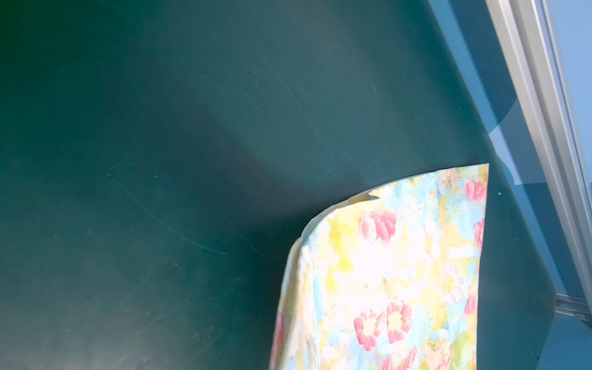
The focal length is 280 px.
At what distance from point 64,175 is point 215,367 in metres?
0.156

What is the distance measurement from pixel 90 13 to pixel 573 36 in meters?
0.414

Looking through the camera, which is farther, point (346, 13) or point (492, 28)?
point (492, 28)

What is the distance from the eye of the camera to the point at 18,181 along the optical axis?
0.132 meters

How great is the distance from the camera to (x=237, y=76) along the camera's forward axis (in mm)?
206

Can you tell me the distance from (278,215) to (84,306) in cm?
14.1

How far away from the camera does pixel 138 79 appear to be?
167 millimetres

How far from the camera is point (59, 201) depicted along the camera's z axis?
142mm

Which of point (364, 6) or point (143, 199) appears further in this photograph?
point (364, 6)

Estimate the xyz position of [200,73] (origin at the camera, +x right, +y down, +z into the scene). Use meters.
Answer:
(-0.065, -0.069, 0.190)

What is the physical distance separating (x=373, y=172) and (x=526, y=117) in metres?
0.197

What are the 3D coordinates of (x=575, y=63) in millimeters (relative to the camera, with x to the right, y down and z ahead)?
(284, -114, 331)

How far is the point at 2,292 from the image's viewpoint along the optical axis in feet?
0.410

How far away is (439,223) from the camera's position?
354mm

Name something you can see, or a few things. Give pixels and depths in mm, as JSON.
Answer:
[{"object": "cloth", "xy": [393, 303], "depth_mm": 296}]

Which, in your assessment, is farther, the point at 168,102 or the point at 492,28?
the point at 492,28

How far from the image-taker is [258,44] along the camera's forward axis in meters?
0.216

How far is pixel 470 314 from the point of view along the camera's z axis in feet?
1.314
